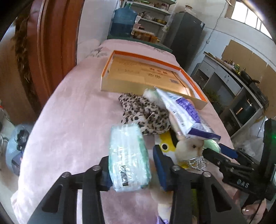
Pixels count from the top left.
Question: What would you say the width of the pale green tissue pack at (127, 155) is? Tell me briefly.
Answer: About 3.6 centimetres across.

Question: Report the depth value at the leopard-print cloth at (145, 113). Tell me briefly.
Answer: Maybe 16.0 centimetres.

